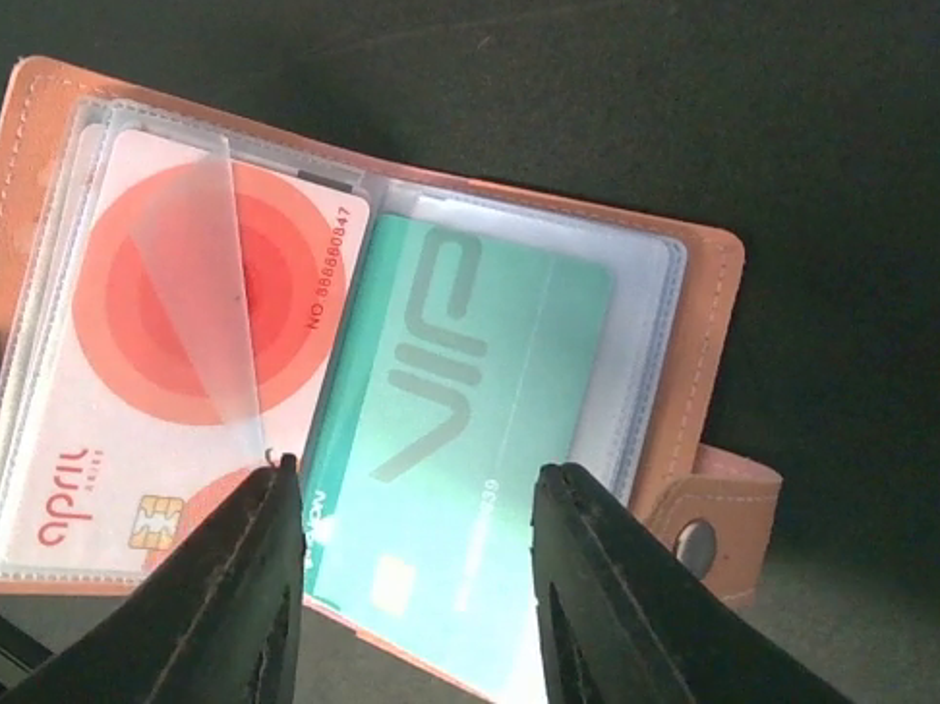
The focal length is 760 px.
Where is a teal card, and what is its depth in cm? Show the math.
Location: (470, 331)
Edges: (395, 644), (492, 237)
Size in the image = sqrt((492 - 395)^2 + (644 - 237)^2) = 418 px
Physical size: about 8.8 cm
Distance = focal length * physical size / size in the image = 760 * 8.8 / 418 = 16.0 cm
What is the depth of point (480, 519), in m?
0.15
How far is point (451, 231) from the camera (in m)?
0.16
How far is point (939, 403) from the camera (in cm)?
13.3
